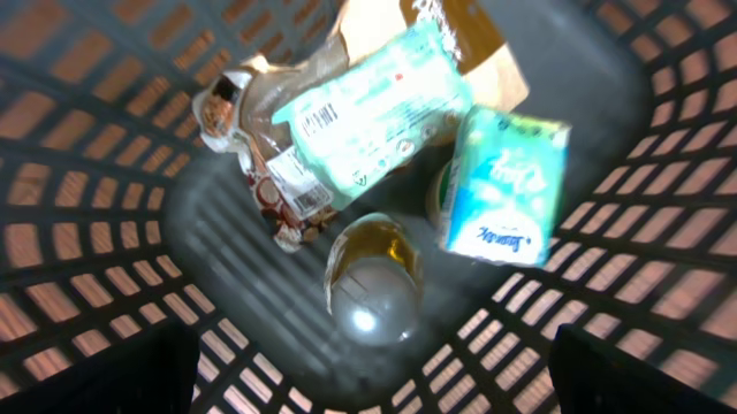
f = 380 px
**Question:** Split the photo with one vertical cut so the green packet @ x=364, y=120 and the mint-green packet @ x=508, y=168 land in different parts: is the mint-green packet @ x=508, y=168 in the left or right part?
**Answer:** right

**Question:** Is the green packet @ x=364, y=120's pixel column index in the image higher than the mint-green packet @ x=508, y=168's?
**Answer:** no

